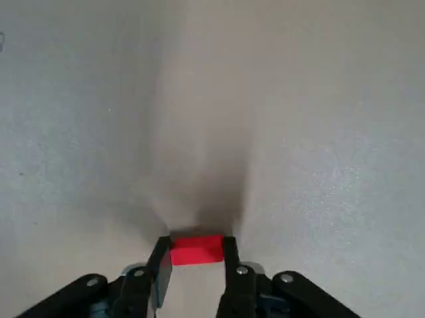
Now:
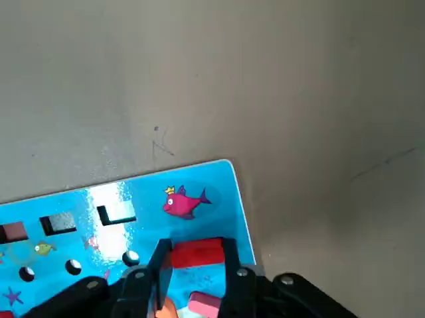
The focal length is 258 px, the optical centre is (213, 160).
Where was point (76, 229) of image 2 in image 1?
out of view
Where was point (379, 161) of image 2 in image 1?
out of view
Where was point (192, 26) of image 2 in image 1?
out of view
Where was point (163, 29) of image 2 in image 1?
out of view
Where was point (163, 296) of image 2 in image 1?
on the gripper
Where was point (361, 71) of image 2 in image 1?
out of view
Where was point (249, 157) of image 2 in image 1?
out of view
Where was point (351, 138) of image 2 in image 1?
out of view
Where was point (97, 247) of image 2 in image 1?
out of view
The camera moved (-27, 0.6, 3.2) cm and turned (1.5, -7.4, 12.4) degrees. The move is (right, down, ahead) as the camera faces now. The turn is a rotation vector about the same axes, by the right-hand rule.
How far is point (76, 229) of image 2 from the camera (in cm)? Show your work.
In image 1: out of view, so can't triangulate
Estimated depth ~ 17.1 cm
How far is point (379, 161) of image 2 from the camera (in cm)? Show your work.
In image 1: out of view, so can't triangulate
Estimated depth ~ 14.3 cm
